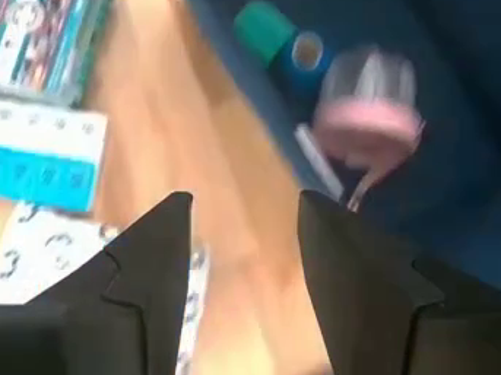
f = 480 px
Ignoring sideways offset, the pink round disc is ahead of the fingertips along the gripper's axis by 0.303 m.
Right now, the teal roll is 0.402 m from the gripper tips.
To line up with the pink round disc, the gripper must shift right.
